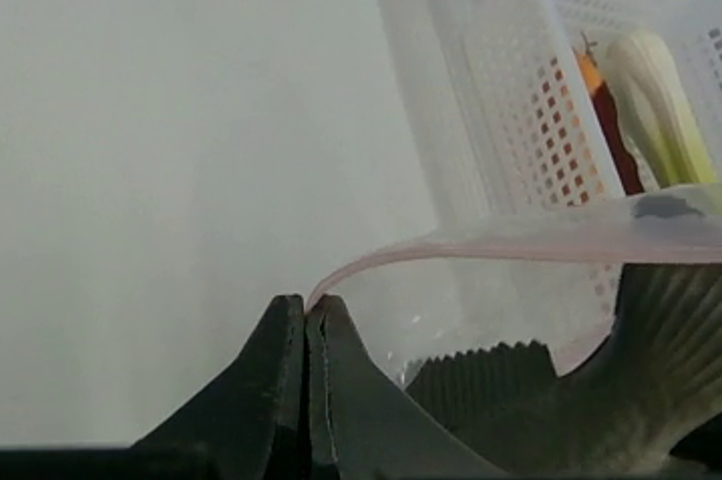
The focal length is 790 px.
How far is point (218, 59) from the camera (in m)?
0.456
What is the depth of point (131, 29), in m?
0.434
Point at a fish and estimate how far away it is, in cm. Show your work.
Location: (708, 340)
Endpoints: (630, 266), (704, 422)
Apparent size = sqrt((704 - 630)^2 + (422 - 266)^2) = 173 px
Actual size ≈ 3.5 cm
Distance from the camera = focal length * actual size / apparent size = 790 * 3.5 / 173 = 16.0 cm
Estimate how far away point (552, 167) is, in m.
0.476
